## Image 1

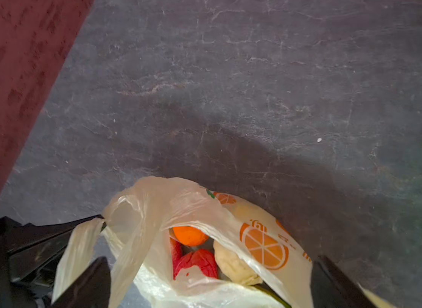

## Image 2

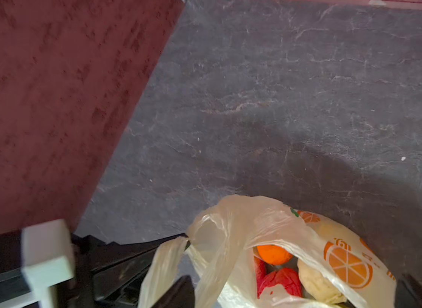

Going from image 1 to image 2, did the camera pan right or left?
left

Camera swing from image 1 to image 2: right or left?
left

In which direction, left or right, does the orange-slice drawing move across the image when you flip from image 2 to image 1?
left

